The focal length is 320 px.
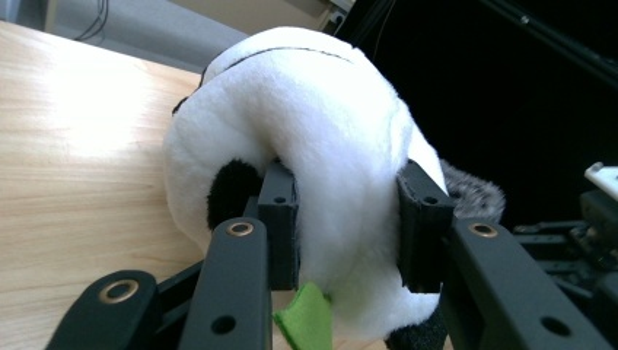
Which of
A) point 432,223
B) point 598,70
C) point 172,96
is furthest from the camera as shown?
point 598,70

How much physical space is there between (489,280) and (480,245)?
11mm

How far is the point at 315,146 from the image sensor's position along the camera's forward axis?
3.55 inches

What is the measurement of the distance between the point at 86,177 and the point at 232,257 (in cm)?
20.9

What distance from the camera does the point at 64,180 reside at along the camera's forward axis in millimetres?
207

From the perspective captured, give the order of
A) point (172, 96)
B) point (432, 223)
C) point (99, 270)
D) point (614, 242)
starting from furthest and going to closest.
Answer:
point (172, 96)
point (614, 242)
point (99, 270)
point (432, 223)

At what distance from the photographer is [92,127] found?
0.250 meters

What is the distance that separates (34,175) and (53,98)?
83 millimetres

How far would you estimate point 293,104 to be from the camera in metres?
0.091

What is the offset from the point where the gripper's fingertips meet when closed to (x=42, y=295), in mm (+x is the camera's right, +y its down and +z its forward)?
(-146, 55, 47)

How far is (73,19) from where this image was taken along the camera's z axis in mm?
1300

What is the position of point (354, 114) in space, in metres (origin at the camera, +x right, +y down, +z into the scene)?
(0.014, -0.017, 0.090)

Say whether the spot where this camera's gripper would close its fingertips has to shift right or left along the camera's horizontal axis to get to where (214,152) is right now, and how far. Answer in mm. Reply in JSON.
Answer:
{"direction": "left", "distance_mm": 42}

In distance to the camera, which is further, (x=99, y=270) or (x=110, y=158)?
(x=110, y=158)

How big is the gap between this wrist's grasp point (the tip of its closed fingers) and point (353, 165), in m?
0.024

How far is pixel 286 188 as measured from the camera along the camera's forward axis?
0.277 ft

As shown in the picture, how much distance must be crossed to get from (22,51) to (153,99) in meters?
0.103

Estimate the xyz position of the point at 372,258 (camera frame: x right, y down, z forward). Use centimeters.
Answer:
(1.9, 2.5, 9.3)

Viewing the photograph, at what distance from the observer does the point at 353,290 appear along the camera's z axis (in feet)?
0.311

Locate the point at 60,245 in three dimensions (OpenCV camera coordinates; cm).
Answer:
(-14.2, 4.1, 18.0)

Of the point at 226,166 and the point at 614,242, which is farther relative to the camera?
the point at 614,242

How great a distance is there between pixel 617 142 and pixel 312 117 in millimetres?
1210

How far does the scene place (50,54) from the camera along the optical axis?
0.279 metres

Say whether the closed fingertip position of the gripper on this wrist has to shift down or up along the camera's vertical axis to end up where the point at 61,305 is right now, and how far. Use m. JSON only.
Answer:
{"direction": "down", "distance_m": 0.061}

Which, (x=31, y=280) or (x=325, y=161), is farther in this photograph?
(x=31, y=280)

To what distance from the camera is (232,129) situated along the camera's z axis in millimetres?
102
